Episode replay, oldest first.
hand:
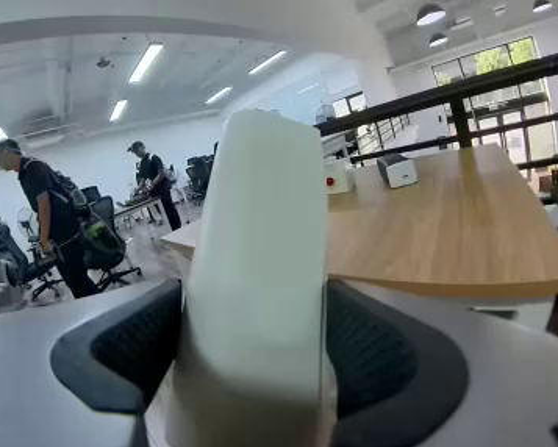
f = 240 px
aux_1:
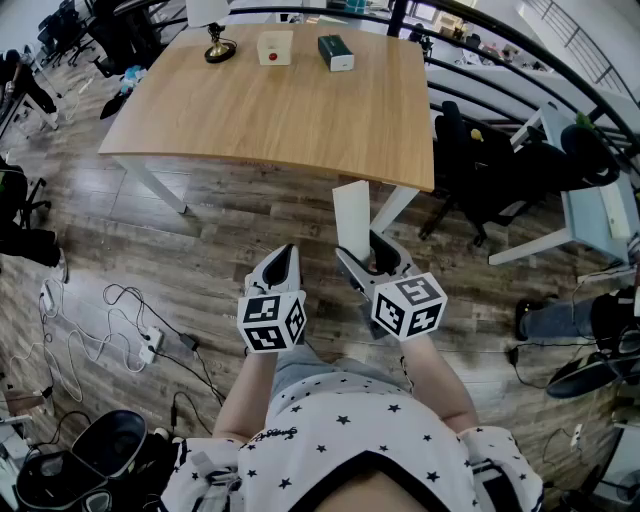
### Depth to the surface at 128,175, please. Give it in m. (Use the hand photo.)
About 4.77 m.

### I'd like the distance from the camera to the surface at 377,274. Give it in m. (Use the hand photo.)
About 0.38 m.

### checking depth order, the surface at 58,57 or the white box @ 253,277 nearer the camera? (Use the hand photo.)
The white box @ 253,277.

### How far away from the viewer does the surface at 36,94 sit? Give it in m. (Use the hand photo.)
About 2.70 m.

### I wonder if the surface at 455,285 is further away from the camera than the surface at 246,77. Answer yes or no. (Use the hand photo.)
No.

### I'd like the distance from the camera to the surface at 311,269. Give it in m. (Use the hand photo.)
About 0.10 m.

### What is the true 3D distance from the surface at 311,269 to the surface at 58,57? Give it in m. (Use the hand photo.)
About 4.74 m.

